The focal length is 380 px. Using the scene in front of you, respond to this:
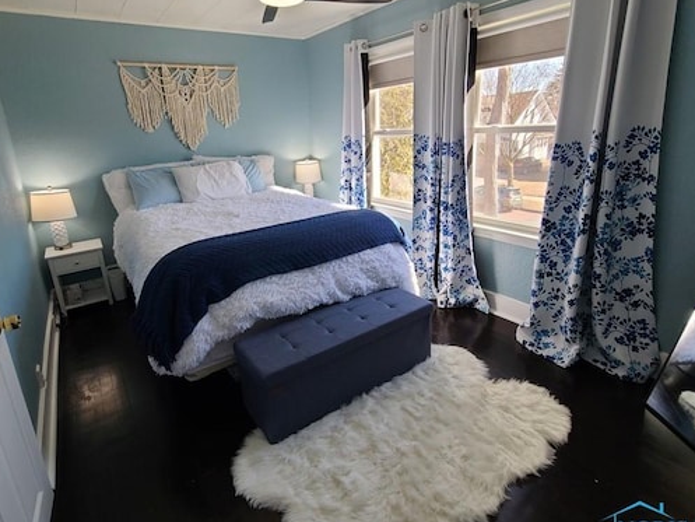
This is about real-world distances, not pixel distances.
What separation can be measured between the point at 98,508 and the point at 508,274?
2.64 m

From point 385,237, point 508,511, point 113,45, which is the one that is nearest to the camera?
point 508,511

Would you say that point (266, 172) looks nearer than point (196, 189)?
No

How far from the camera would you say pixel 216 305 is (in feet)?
6.02

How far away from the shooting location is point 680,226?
2.01m

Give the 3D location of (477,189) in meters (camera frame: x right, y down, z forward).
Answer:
(0.98, -0.56, 2.96)

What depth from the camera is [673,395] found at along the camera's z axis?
1977 mm

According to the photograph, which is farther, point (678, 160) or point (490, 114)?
point (490, 114)

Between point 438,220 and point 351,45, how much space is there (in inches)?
70.5

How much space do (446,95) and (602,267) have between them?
1452 millimetres

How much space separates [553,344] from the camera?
2.45 meters

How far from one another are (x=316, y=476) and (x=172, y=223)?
73.4 inches

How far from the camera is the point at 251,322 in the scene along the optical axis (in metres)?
1.91

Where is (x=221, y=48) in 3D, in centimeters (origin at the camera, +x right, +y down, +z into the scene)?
(-127, -214, 354)

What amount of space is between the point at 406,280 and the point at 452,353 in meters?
0.51

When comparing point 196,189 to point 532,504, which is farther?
point 196,189

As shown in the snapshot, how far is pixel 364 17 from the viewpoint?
3.27 metres

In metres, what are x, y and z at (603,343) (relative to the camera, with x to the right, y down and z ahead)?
(1.40, 0.44, 2.29)

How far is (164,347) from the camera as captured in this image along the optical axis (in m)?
1.77

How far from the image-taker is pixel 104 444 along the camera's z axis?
68.6 inches

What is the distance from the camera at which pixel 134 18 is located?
2.97 m

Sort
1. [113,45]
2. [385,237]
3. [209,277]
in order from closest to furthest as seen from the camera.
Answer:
[209,277], [385,237], [113,45]

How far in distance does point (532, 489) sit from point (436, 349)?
92 cm
